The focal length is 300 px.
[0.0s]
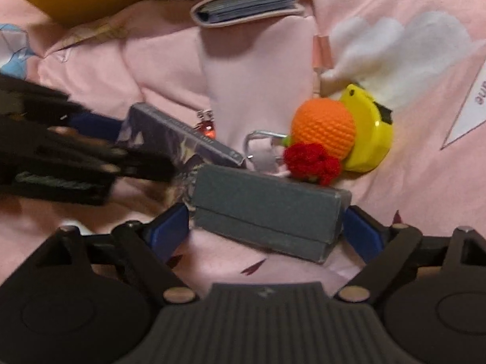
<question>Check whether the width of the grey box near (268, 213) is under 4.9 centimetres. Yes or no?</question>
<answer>yes</answer>
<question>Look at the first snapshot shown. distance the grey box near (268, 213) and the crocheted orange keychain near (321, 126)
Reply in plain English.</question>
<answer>Approximately 6.6 centimetres.</answer>
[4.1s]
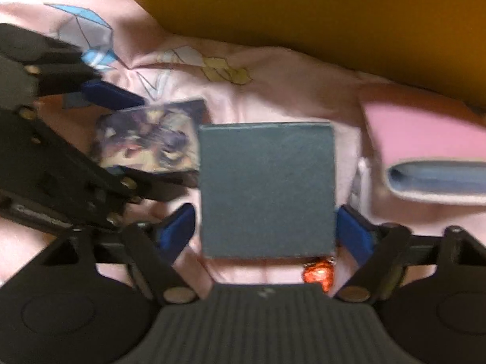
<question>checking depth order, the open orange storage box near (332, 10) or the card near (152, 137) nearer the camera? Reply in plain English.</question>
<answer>Should be the open orange storage box.</answer>
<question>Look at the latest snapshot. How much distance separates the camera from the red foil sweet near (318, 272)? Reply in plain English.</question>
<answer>It's 16.1 centimetres away.</answer>
